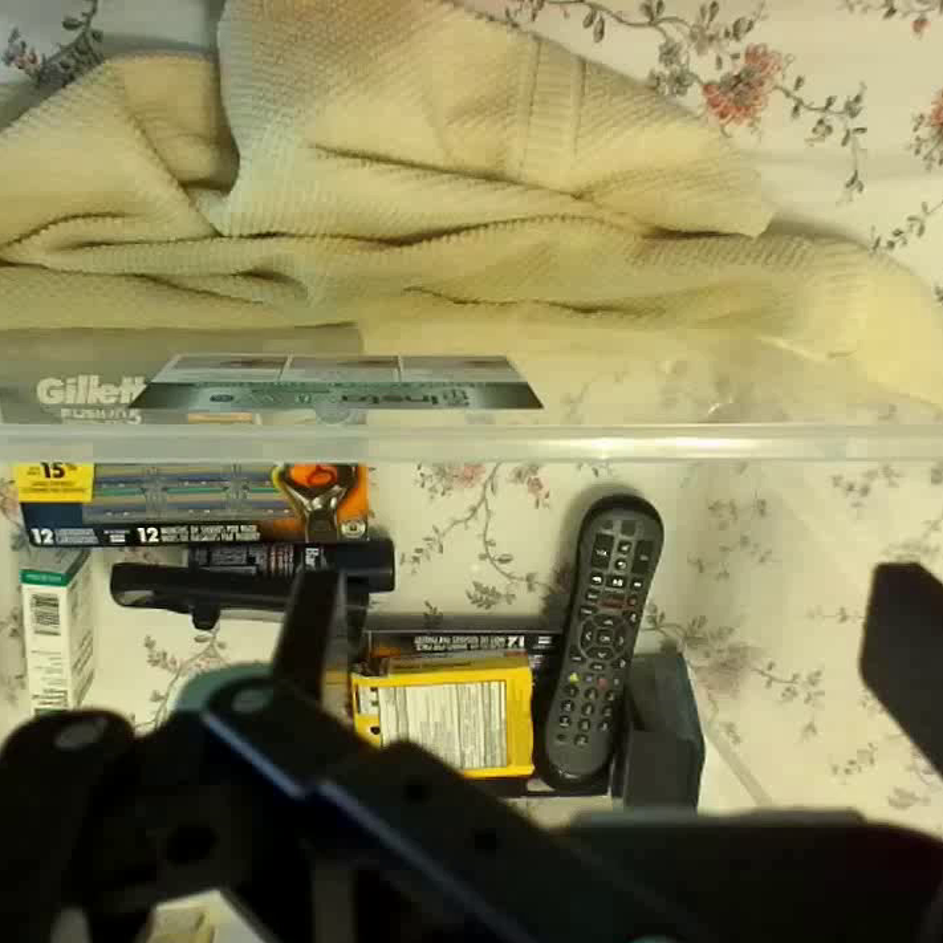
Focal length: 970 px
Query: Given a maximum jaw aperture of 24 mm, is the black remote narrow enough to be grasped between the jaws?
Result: No
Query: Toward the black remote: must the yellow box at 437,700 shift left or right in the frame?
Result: right
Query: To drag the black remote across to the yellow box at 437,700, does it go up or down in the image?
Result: down
